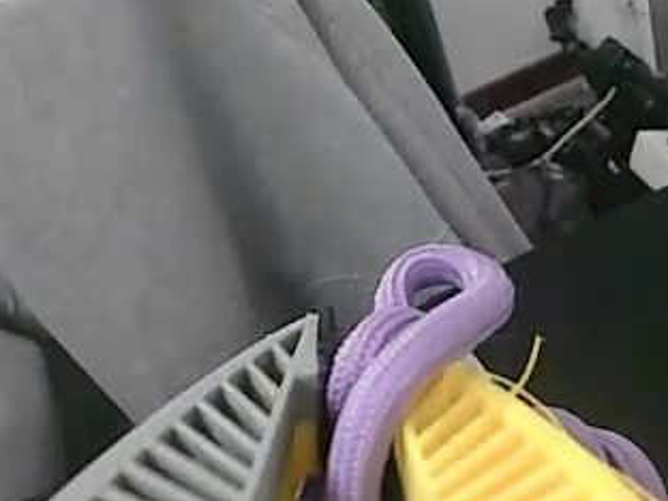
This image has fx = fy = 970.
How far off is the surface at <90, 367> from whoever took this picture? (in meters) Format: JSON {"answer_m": 0.731}
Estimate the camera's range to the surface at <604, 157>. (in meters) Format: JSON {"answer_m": 1.753}
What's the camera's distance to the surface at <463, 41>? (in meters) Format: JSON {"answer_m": 2.084}
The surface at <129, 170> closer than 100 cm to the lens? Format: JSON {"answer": true}
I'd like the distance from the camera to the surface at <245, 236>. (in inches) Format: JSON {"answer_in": 28.8}
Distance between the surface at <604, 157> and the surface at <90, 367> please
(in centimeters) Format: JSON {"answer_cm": 125.2}
